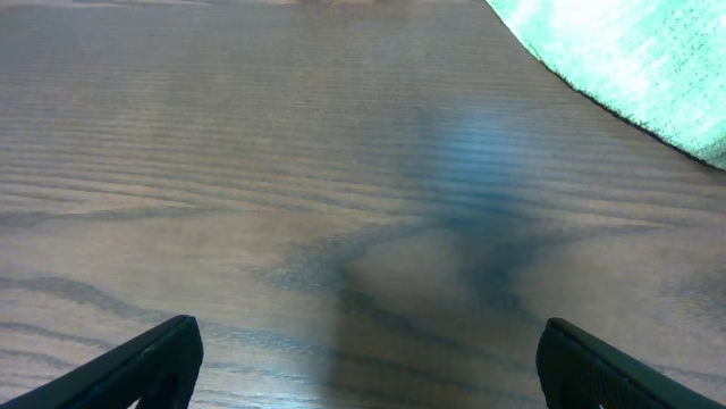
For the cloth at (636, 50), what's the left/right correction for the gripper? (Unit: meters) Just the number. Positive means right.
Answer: 0.162
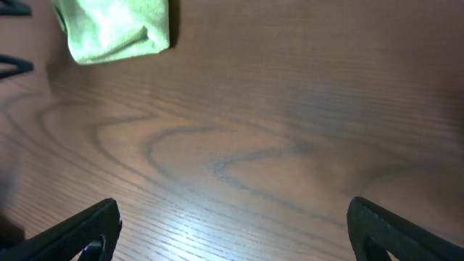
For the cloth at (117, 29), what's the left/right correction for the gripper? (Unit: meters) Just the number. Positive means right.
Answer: -0.146
